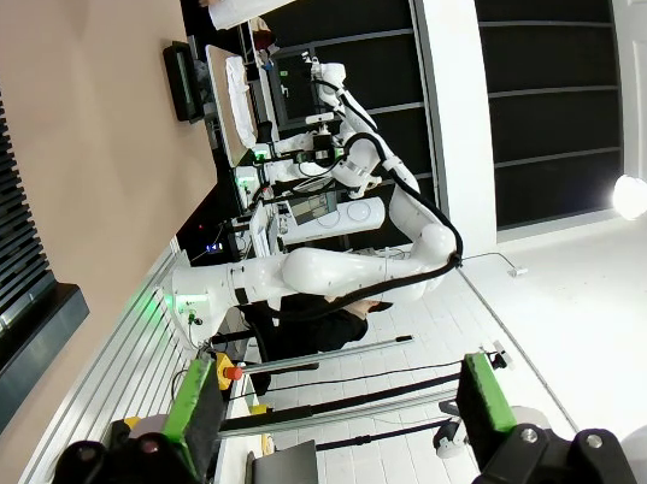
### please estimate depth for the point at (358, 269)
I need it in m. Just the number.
1.02

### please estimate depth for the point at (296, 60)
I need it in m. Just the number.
4.58

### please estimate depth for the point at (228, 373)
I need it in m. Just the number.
1.10

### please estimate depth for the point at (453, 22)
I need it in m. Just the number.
4.09

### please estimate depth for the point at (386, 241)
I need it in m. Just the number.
5.43

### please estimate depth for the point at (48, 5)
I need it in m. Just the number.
0.39

